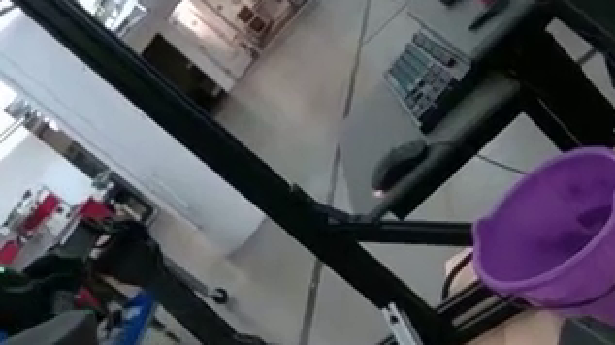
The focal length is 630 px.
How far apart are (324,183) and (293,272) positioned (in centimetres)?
60.1

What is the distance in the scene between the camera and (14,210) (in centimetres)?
487.3

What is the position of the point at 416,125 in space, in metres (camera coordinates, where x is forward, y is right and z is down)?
(1.174, 0.196, -0.084)

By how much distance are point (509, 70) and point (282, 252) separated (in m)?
3.17

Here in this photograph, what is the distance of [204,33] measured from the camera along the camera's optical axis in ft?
18.15

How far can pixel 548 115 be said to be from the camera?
107.0 cm

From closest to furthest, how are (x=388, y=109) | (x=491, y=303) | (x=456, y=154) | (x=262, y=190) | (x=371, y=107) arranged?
(x=262, y=190) < (x=491, y=303) < (x=456, y=154) < (x=388, y=109) < (x=371, y=107)

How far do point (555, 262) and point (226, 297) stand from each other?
381.4 cm

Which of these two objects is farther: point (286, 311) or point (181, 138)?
point (286, 311)

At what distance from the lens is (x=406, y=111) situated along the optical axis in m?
1.27

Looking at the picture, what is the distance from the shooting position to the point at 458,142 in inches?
40.83

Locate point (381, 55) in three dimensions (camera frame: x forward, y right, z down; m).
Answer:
(4.657, 0.521, -0.829)

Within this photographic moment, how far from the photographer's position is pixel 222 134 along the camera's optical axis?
687 mm

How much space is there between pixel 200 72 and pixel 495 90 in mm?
4735

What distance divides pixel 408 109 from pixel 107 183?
4256 mm

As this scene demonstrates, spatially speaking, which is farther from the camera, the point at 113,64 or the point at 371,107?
the point at 371,107

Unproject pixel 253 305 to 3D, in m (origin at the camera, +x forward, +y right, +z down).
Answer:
(3.871, -0.338, 0.827)

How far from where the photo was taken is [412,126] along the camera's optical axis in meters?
1.19

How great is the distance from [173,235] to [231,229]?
0.86 meters

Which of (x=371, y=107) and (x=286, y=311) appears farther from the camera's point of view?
(x=286, y=311)

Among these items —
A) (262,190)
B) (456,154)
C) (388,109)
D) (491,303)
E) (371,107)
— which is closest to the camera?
(262,190)

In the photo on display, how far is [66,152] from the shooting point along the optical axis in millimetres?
5033

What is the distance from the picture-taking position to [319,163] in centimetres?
415.1
